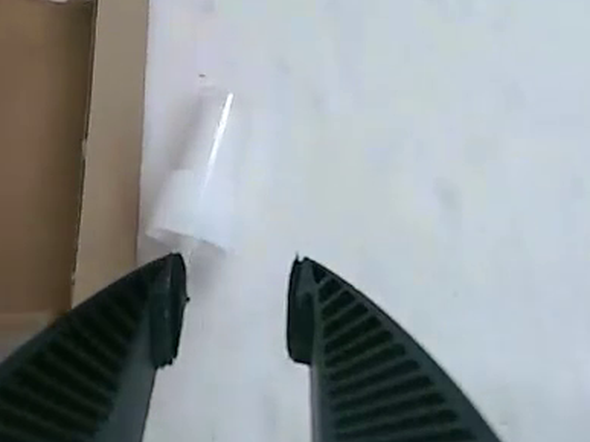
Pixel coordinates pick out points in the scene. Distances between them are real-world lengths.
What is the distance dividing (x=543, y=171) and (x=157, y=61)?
0.113m

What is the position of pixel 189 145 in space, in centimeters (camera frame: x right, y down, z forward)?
(-3.0, -2.2, 19.6)

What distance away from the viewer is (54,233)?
0.197m

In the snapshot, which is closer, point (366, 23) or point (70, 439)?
point (70, 439)

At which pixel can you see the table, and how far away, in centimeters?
(462, 26), 20.0 centimeters

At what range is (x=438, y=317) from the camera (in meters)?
0.186

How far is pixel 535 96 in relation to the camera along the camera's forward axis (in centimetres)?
19.5

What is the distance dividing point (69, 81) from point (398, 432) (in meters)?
0.161

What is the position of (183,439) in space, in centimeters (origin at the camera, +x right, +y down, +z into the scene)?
(-2.9, 5.7, 18.3)

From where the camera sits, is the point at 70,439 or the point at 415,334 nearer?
the point at 70,439

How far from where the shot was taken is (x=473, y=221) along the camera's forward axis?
0.622ft

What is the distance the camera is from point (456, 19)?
0.658ft

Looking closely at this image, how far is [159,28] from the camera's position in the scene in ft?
0.669

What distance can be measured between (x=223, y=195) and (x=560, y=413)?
0.332 ft

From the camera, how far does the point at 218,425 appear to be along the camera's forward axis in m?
0.183

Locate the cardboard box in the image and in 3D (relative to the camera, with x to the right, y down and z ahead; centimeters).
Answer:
(113, 72), at (-4.6, -3.8, 16.9)

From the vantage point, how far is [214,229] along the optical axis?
0.192 m
